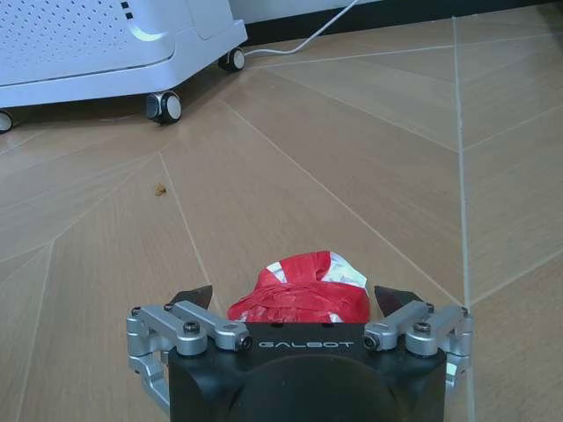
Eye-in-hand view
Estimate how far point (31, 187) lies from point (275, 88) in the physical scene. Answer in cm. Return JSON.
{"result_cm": 43.6}
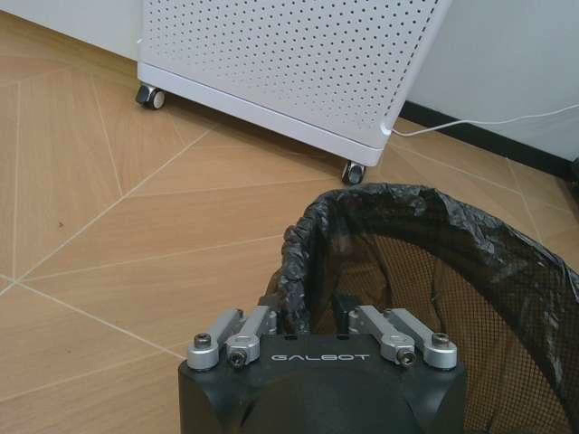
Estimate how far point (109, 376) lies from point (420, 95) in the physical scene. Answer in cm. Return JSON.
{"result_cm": 113.4}
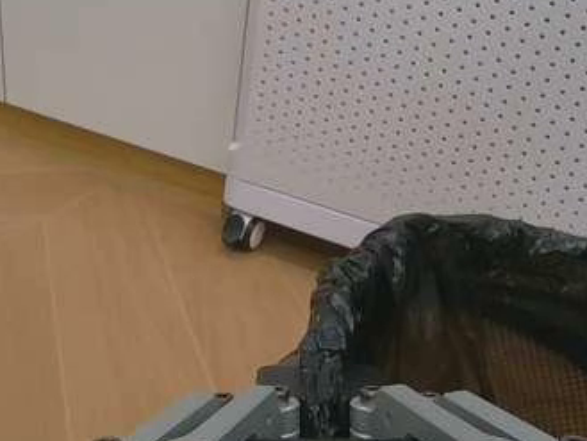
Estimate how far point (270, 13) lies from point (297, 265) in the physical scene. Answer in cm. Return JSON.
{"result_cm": 32.4}
